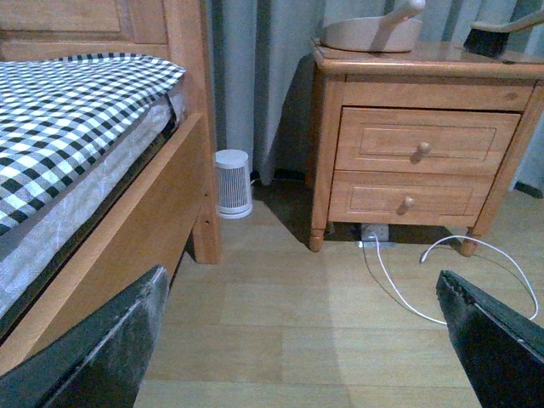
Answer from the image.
At what distance from the camera does the checkered bedcover at (66, 108) appear?

343 mm

Is the checkered bedcover at (66, 108) found on the right side of the jaws from the camera's view? Return a boolean.

false

